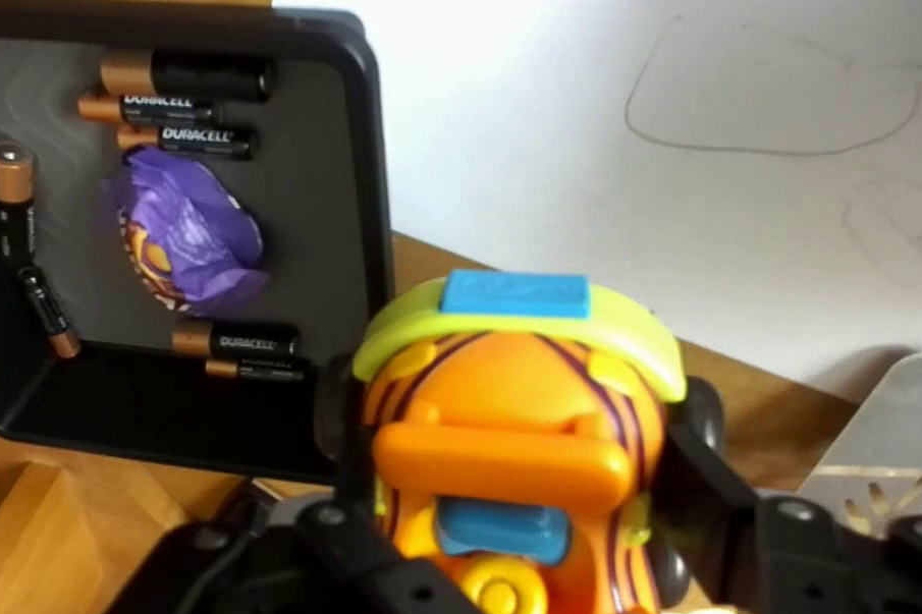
Comparing how far the black box and the purple wrapper are from the camera, the nearer is the purple wrapper.
The actual length of the purple wrapper is close to 2 inches.
